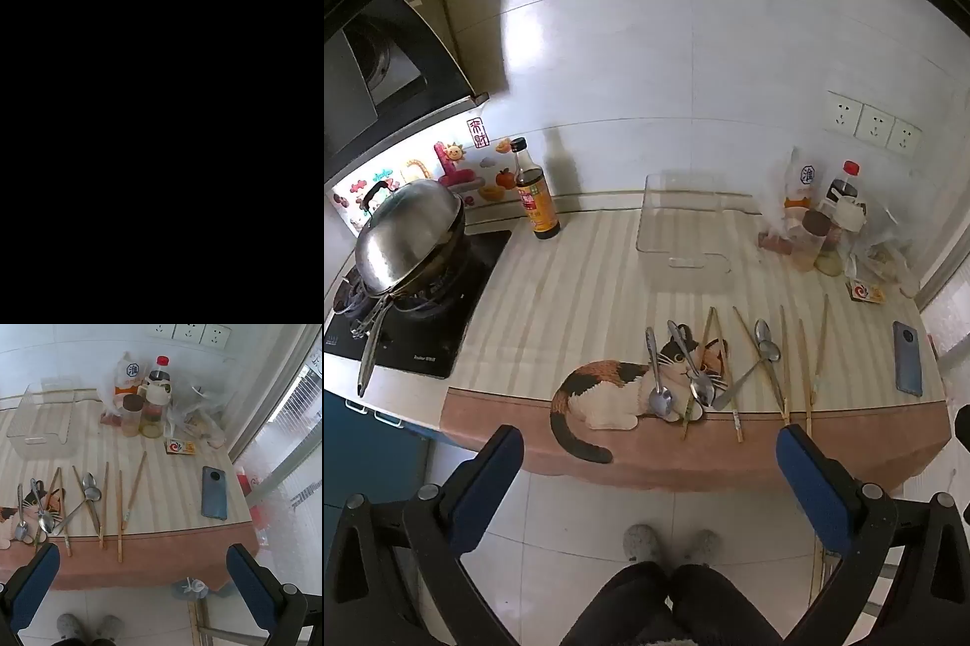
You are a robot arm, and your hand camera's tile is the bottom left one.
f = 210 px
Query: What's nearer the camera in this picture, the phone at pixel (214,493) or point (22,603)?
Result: Point (22,603).
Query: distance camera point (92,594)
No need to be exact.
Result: 0.94 m.
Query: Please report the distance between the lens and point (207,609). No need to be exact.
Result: 0.99 m.
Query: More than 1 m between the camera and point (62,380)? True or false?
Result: False.
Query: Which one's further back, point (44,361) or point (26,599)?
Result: Point (44,361).
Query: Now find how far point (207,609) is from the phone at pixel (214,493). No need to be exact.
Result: 0.84 m.
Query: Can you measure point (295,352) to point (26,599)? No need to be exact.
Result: 0.64 m.
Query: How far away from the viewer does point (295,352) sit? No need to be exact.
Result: 0.36 m.
